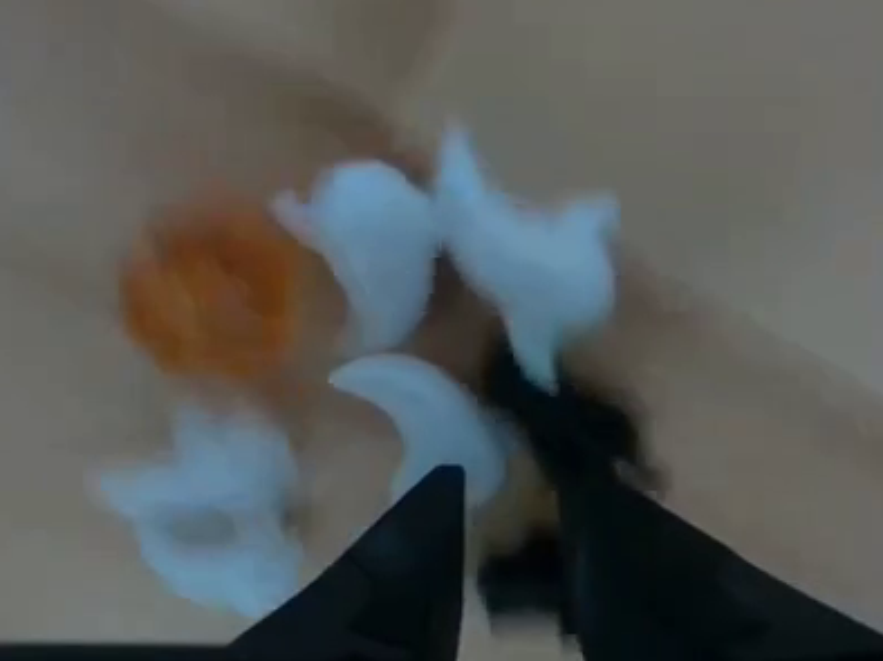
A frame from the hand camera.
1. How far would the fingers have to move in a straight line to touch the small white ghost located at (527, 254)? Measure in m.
0.037 m
